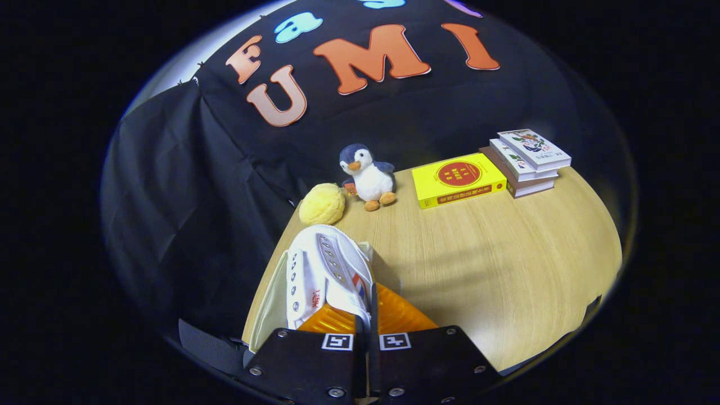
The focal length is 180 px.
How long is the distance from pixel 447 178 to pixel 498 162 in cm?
19.5

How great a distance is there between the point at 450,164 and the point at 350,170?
1.063 feet

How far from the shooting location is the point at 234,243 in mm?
805

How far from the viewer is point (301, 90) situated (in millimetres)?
571

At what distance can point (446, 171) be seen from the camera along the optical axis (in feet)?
1.71

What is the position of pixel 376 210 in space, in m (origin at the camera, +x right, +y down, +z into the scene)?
(0.034, 0.000, 0.569)

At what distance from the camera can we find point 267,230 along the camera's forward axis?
93.2 centimetres

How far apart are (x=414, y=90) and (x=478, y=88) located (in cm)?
26.3

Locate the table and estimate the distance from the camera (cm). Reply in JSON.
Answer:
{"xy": [494, 253], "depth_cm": 30.4}

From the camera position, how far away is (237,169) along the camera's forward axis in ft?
2.66

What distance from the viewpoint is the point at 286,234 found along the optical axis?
681 mm

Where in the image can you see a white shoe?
(323,276)

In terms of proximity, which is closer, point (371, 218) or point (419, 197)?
point (419, 197)

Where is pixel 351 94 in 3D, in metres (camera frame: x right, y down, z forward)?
(-0.055, -0.508, 0.578)

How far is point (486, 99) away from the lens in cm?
47.0

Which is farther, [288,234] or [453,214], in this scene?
[288,234]

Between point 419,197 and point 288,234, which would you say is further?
point 288,234

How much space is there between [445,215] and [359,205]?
0.29 meters

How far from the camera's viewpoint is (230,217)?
813mm
